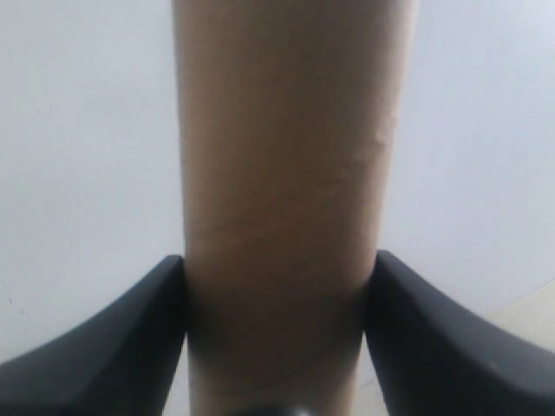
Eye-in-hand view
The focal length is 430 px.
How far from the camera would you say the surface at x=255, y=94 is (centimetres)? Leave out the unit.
8.5

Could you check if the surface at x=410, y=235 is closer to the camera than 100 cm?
Yes

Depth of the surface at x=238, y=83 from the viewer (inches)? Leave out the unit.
3.3

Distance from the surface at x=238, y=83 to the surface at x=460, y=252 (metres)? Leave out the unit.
0.640

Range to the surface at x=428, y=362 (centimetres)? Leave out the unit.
8.7

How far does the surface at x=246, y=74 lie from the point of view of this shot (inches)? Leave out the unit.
3.3

